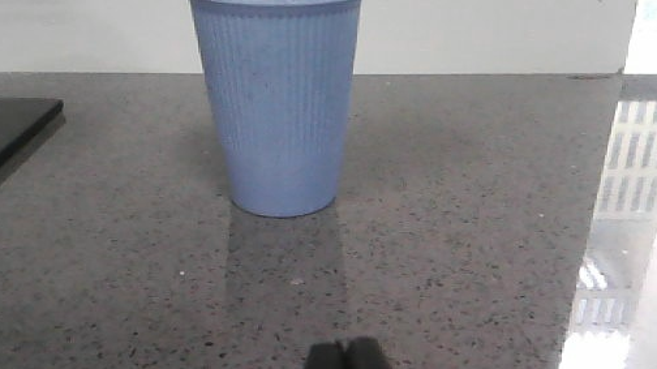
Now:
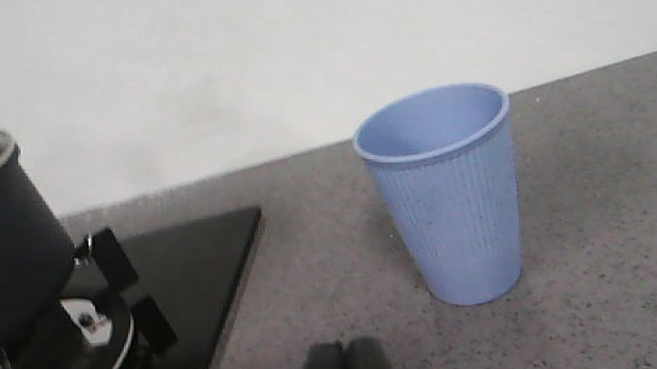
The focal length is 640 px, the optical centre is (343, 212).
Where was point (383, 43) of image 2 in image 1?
out of view
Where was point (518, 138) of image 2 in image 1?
[361, 105]
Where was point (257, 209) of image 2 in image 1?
[58, 102]
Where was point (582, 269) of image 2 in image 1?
[395, 206]
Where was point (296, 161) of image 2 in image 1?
[122, 78]
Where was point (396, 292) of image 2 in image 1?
[195, 195]
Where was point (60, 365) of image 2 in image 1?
out of view
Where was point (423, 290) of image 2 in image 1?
[225, 198]
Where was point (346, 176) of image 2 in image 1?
[173, 100]
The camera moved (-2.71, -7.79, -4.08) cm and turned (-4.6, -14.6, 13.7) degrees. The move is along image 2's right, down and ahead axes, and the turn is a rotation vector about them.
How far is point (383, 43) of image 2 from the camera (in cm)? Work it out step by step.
In image 1: out of view, so can't triangulate
Estimated depth ≈ 56.7 cm
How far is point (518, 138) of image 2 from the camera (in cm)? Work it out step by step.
In image 1: (361, 105)
Lens distortion: small
Corrected for the turn = (361, 105) rotated by (4.6, 14.6, -13.7) degrees = (495, 25)
Shift in y = 25 - 138 = -113 px
Pixels from centre = 25 - 212 = -187 px
Depth = (focal length · move down - pixels from centre · move ahead) / shift = (640 · (-7.79) - (-187) · (-4.08)) / (-113) = (-4985.6 - 762.96) / (-113) = -5748.56 / (-113) = 50.9 cm
